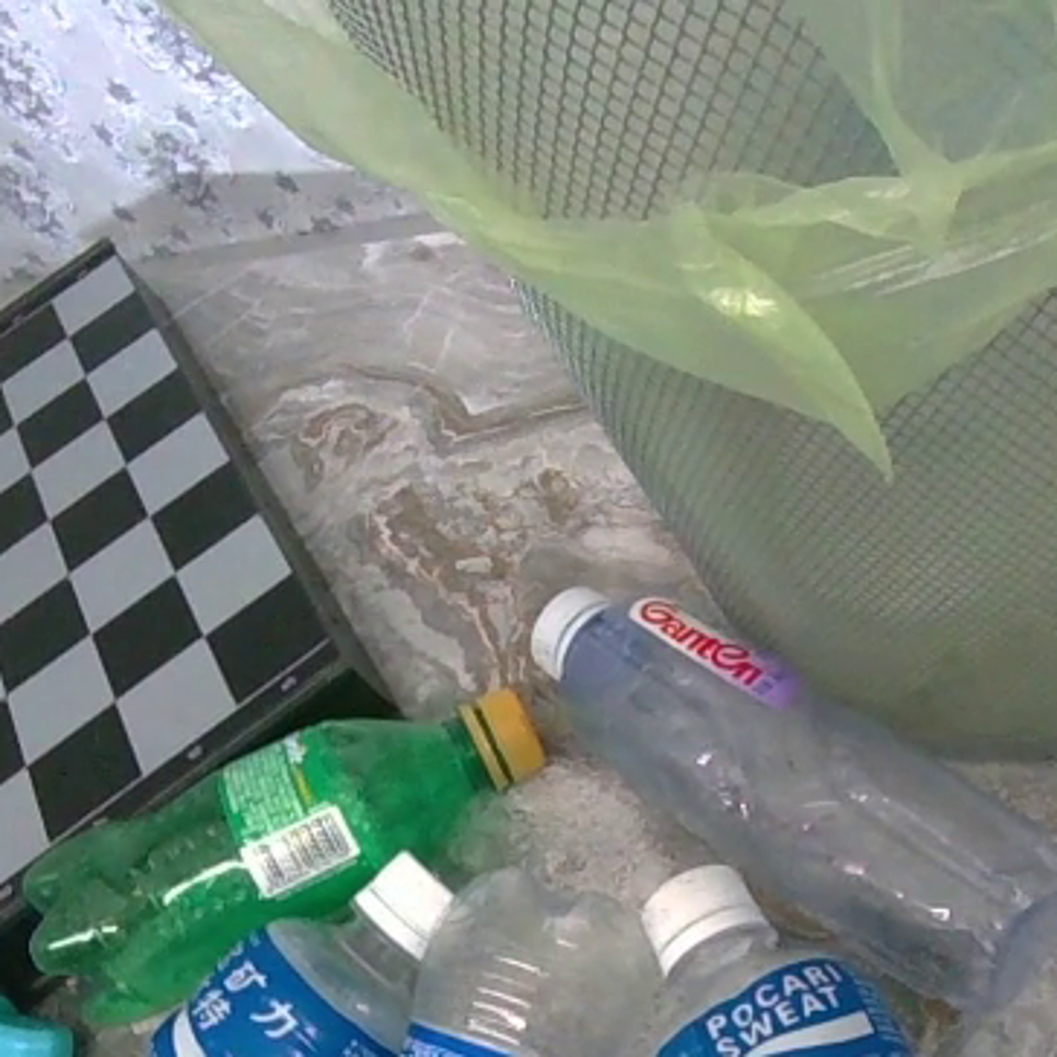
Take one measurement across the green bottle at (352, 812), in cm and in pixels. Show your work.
Physical size: about 16.1 cm
Endpoints: (36, 963), (532, 728)
Apparent size = sqrt((532 - 36)^2 + (963 - 728)^2) = 549 px
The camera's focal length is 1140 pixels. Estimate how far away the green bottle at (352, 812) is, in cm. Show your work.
Distance = focal length * physical size / apparent size = 1140 * 16.1 / 549 = 33.4 cm
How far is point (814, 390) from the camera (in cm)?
18.3
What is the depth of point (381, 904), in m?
0.327
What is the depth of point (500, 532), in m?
0.451
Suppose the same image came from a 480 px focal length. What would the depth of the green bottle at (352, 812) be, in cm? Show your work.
Distance = focal length * physical size / apparent size = 480 * 16.1 / 549 = 14.1 cm
